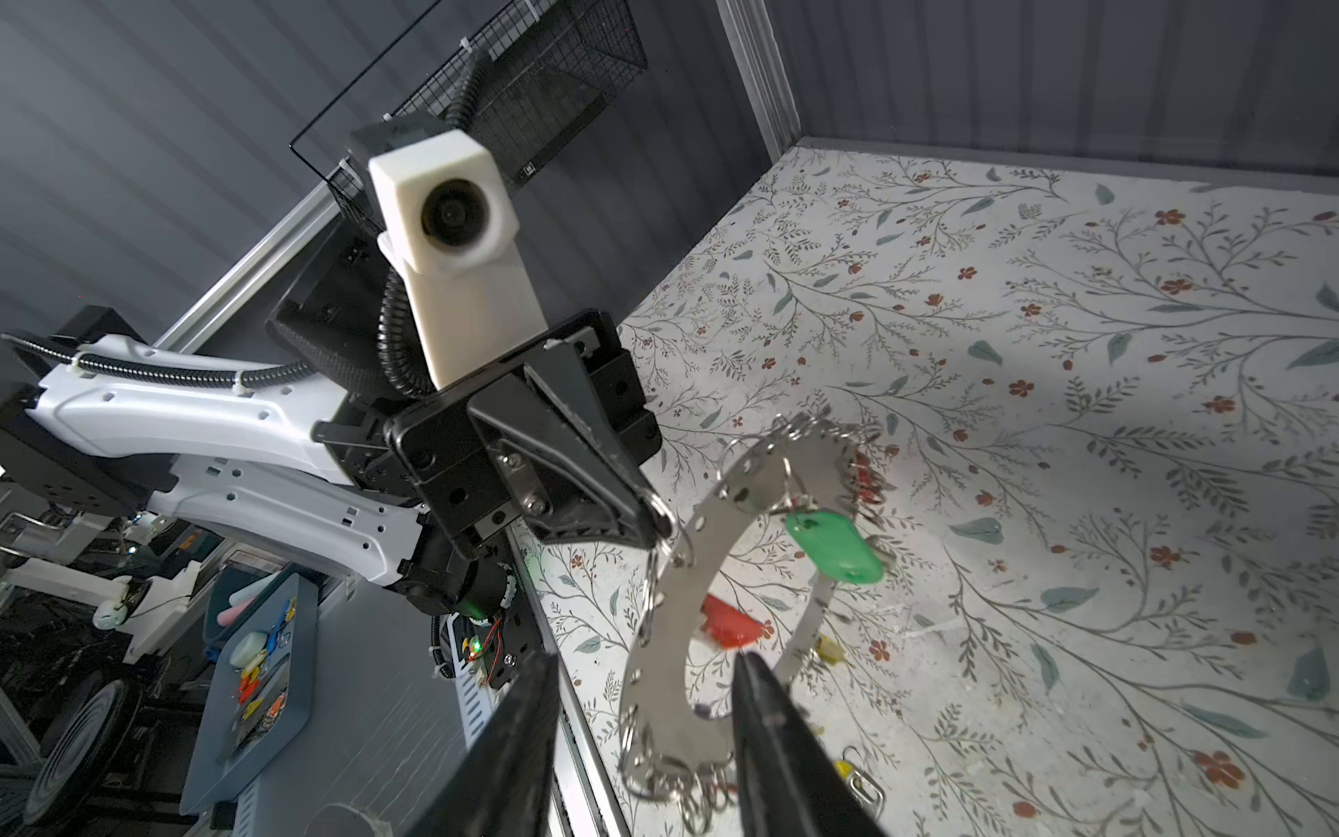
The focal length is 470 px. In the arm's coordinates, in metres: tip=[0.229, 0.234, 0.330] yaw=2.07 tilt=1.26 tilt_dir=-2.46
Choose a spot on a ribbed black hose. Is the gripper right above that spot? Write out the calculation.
Ribbed black hose: at (392, 340)
Spot straight below the gripper: (885, 803)
Gap right in the picture ≈ -0.114 m
Gap up in the picture ≈ 0.140 m
Picture right, in the arm's axes = (cos(yaw), sin(yaw)) = (cos(2.07), sin(2.07)) = (-0.479, 0.878)
Picture up, in the arm's axes = (-sin(yaw), cos(yaw)) = (-0.878, -0.479)
Move = gap right × picture right + gap up × picture up = -0.114 × (-0.479, 0.878) + 0.140 × (-0.878, -0.479) = (-0.068, -0.167) m
Goal = tip + move = (0.229, 0.234) + (-0.068, -0.167) = (0.161, 0.067) m
Distance to move = √((-0.068)² + (-0.167)²) = 0.180 m
Lined up (within 0.02 m)? 0.180 ≥ 0.02, so no
